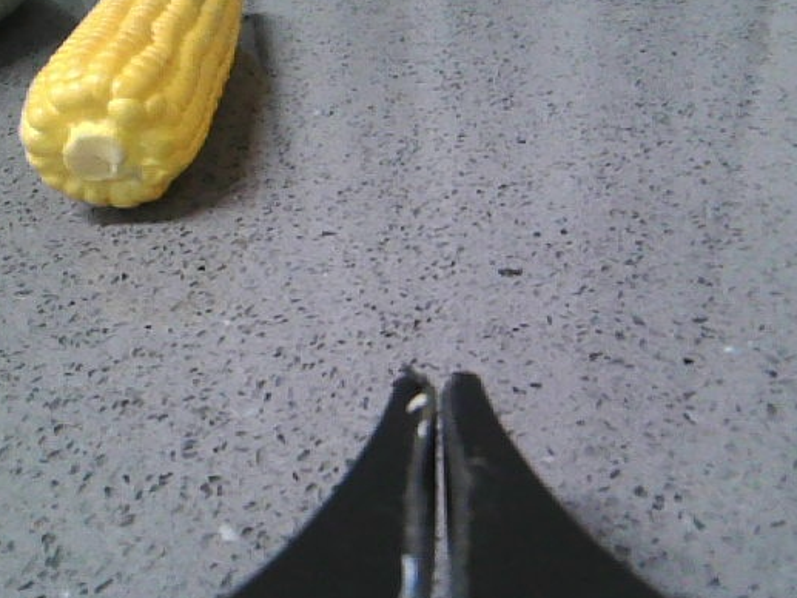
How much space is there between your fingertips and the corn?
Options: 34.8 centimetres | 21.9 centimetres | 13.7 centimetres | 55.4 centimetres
13.7 centimetres
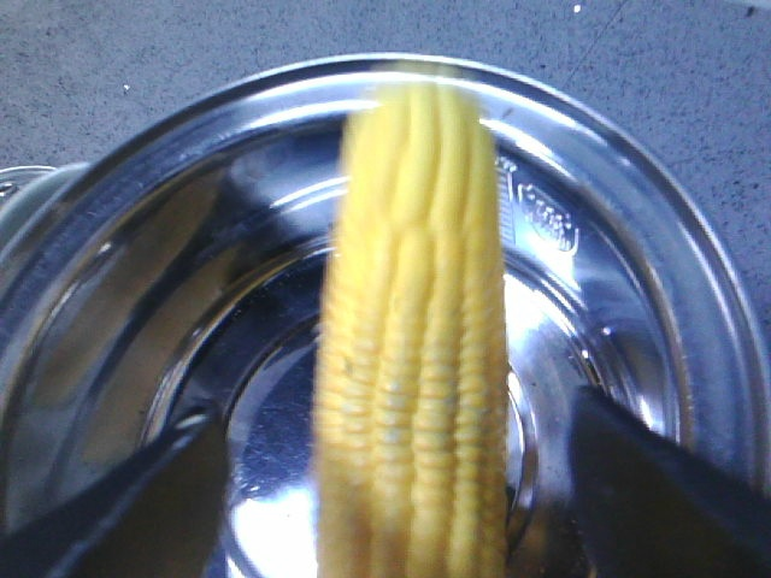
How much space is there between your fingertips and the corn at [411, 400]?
1.1 centimetres
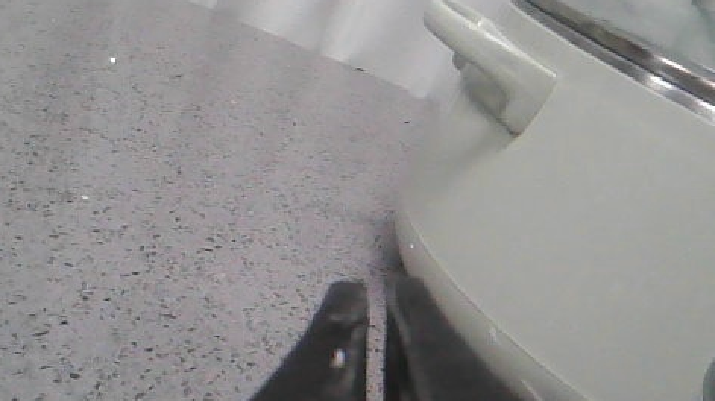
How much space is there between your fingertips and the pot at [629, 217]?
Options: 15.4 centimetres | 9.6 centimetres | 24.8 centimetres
15.4 centimetres
